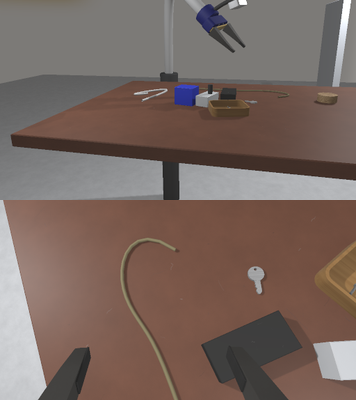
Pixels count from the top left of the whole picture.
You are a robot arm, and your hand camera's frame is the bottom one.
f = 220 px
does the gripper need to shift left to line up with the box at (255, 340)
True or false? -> false
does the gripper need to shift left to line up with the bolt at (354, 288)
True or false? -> false
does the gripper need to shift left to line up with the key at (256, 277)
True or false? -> false
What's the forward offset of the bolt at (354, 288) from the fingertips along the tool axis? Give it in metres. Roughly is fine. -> 0.13 metres
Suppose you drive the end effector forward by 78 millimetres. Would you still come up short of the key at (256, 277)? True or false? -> true
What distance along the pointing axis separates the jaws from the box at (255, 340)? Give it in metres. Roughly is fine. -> 0.09 metres
